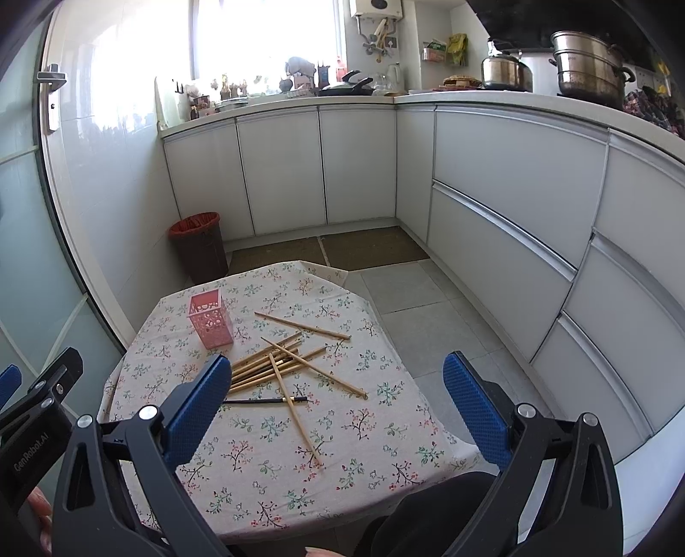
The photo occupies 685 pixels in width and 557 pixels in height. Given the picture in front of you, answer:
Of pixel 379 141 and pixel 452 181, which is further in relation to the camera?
pixel 379 141

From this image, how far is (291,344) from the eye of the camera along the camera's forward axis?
522mm

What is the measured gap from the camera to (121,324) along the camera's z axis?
0.517m

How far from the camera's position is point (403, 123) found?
1108mm

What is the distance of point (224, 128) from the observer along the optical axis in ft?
3.366

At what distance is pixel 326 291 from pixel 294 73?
1.366m

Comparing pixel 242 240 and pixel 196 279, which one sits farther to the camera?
pixel 242 240

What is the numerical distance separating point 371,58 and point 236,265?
5.438 ft

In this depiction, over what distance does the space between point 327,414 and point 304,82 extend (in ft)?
5.895

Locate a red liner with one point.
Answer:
(196,224)

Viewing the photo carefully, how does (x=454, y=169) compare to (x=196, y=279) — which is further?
(x=196, y=279)

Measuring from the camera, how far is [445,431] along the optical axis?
1.209 ft

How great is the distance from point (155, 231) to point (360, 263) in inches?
38.31

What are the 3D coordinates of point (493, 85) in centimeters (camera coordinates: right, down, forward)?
(60.7, -77.7, 67.7)

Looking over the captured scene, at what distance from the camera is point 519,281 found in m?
0.629

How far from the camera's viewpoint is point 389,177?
4.436 ft

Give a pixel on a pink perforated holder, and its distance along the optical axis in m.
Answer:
(211,317), 0.480 m

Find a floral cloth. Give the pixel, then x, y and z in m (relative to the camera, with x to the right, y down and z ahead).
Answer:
[367, 433], at (0.046, 0.232, 0.361)

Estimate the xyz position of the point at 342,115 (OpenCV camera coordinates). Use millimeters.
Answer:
(22, -828, 1112)

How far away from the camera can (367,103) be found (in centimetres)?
109.2
